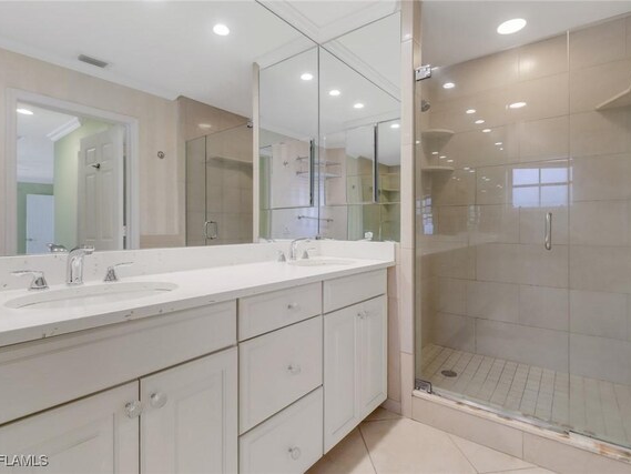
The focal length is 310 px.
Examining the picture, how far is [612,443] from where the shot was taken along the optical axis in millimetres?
1263

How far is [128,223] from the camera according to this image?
1.26m

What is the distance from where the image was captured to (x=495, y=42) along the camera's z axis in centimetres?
211

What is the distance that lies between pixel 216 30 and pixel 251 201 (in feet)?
2.84

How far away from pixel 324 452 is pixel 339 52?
7.44 feet

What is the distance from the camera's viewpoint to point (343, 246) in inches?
80.0

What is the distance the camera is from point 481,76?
7.42ft

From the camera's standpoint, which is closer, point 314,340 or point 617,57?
point 314,340

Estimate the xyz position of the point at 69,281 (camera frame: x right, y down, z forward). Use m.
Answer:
(-0.81, 0.15, 1.07)

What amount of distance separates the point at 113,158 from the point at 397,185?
1.37 metres

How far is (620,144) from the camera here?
1808mm

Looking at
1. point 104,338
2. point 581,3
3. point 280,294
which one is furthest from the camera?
point 581,3

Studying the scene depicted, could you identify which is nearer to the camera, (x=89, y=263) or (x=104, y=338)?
(x=104, y=338)

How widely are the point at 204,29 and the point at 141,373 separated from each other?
1541 mm

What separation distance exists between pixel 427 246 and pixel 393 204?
398 millimetres

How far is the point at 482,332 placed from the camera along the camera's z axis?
2339mm

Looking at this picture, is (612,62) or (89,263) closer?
(89,263)

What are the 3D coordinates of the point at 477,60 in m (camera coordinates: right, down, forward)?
(1.20, -1.30, 2.28)

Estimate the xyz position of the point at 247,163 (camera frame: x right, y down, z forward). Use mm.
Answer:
(-367, -400, 1732)

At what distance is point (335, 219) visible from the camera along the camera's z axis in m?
2.14

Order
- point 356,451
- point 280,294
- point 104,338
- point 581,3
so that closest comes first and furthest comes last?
point 104,338
point 280,294
point 356,451
point 581,3

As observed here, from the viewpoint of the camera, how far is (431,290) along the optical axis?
214 centimetres

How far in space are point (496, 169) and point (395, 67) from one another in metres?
1.06
